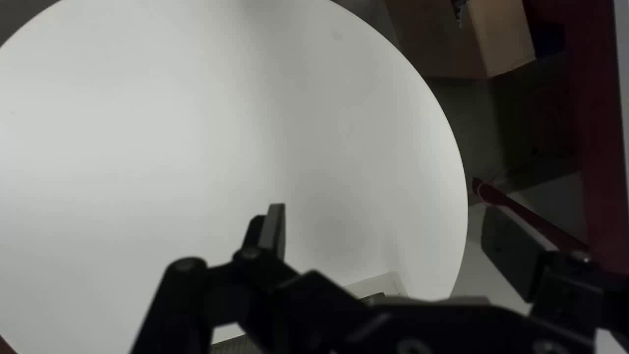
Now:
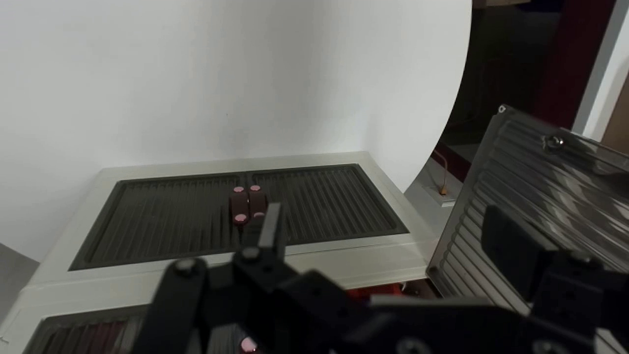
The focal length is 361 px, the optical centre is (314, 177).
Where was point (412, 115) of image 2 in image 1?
[426, 227]
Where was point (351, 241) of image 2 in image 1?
out of view
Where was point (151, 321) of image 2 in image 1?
on the gripper
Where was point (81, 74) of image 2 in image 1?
[139, 276]
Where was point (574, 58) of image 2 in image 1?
[602, 107]
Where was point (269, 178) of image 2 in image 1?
hidden
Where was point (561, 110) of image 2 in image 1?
[610, 159]
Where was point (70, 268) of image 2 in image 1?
out of view
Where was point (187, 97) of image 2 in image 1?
hidden
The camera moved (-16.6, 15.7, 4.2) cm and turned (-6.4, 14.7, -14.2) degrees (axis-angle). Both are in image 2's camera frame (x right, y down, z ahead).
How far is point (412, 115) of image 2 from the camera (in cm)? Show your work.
In image 1: (426, 227)
Lens distortion: small
Corrected for the turn = (426, 227) rotated by (6.4, -14.7, 14.2) degrees = (320, 199)
Parallax in x = 320 − 412 = -92 px
Pixels from centre = 320 − 314 = 6 px
Depth = (focal length × move right − pixels from centre × move ahead) / parallax = (361 × (-16.6) − 6 × 4.2) / (-92) = (-5992.6 − 25.2) / (-92) = -6017.8 / (-92) = 65.4 cm
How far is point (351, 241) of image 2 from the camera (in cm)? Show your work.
In image 1: out of view, so can't triangulate
Depth by eye ≈ 44.0 cm
